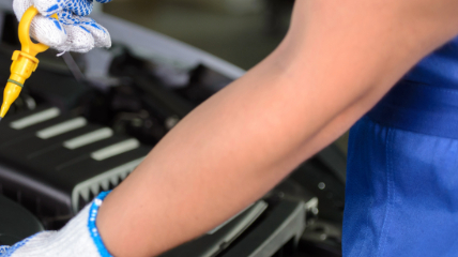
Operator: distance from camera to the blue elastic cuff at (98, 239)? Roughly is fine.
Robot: 30in
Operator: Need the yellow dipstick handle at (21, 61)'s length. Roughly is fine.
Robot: 4in
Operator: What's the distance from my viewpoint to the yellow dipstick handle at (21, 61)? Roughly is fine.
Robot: 35in
